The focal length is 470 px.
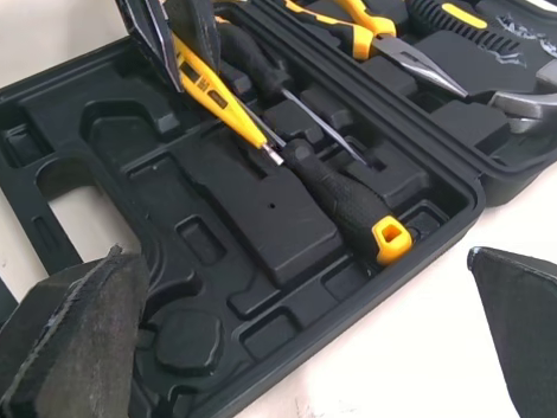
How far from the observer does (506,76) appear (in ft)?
0.937

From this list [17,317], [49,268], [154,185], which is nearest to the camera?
[17,317]

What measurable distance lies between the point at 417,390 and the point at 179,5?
0.239 m

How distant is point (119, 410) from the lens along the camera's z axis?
0.257 feet

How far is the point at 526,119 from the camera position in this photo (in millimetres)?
272

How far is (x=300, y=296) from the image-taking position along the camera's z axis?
21.7 centimetres

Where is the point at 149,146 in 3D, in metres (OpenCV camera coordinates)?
(-0.074, -0.036, 0.271)

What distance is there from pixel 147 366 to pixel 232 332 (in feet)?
0.127

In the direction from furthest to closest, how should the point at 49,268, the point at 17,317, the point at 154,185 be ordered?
the point at 154,185 → the point at 49,268 → the point at 17,317

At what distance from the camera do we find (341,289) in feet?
0.721

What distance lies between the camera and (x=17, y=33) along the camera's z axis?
1.200 ft

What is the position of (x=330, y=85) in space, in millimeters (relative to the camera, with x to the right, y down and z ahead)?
(31, -74, 282)

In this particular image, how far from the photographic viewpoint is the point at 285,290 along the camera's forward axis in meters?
0.216

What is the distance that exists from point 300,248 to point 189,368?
0.075 metres

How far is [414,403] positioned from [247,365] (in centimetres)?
7.5

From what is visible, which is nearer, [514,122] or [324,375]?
[324,375]

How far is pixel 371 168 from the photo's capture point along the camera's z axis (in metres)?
0.255

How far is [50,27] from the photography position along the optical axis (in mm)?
369

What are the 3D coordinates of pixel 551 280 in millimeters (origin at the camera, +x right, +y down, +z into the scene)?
(43, 11, 72)

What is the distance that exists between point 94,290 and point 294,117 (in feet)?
0.696

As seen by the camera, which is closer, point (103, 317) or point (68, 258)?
point (103, 317)

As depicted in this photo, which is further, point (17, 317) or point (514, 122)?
point (514, 122)

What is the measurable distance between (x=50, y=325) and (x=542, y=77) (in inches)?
12.17
